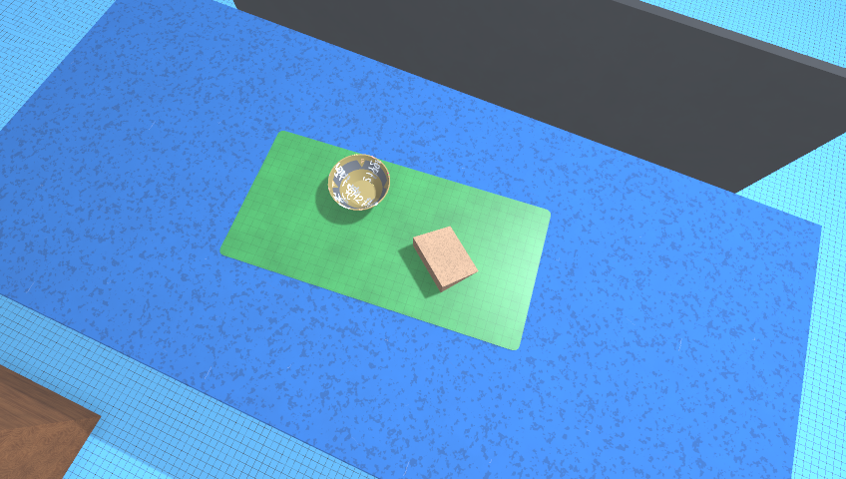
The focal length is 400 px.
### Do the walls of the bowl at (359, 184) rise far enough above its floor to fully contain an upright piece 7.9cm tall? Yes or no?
No

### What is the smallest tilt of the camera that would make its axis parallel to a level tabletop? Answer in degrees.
72 deg

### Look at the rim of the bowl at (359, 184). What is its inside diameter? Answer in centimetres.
9.5cm

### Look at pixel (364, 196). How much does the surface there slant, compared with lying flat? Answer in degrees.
0 deg

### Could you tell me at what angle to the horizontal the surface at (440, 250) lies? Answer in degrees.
32 deg

